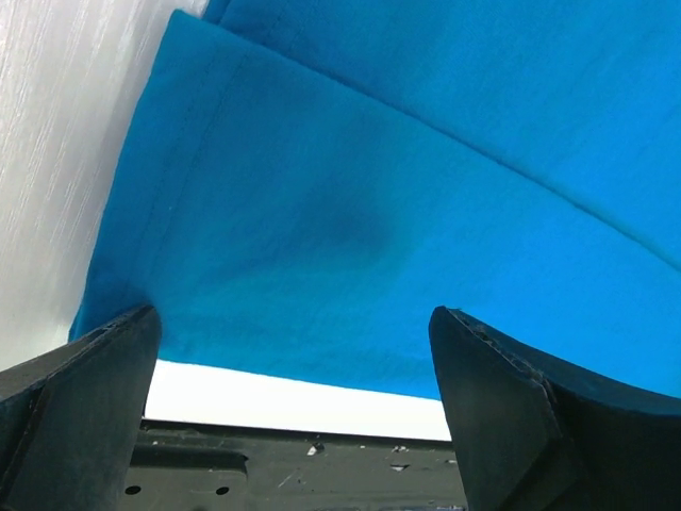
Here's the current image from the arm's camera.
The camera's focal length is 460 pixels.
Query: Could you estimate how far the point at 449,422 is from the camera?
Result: It's 132 mm away.
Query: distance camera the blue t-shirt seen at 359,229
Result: It's roughly 166 mm from the lens.
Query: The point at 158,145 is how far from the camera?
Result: Maybe 123 mm.
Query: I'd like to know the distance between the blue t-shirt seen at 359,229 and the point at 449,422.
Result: Close to 70 mm.
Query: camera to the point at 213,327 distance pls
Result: About 165 mm from the camera.
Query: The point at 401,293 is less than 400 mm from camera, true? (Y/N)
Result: Y.
